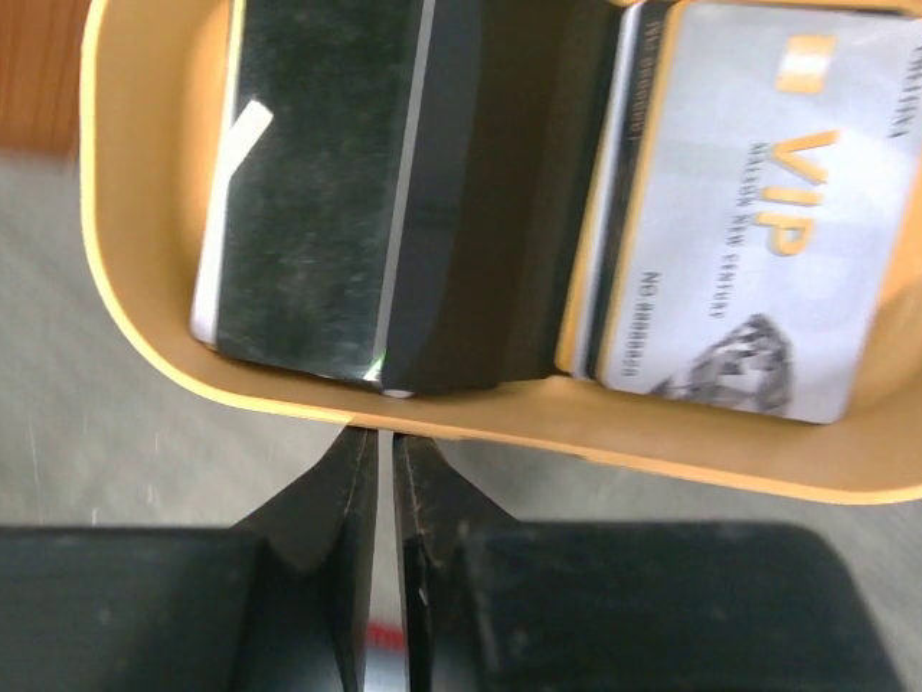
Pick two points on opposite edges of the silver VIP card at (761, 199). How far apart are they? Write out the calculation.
Real size ~ 5.0 cm
Edge pixels: (639, 163), (897, 240)
Size in pixels = sqrt((897 - 639)**2 + (240 - 163)**2) = 269 px
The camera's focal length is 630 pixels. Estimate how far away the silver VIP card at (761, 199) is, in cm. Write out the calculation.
Depth = focal length * real size / size in pixels = 630 * 5.0 / 269 = 11.7 cm
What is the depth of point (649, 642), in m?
0.030
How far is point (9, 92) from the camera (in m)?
0.143
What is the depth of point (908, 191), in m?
0.116
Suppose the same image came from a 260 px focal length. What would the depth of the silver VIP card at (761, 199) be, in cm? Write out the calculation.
Depth = focal length * real size / size in pixels = 260 * 5.0 / 269 = 4.8 cm
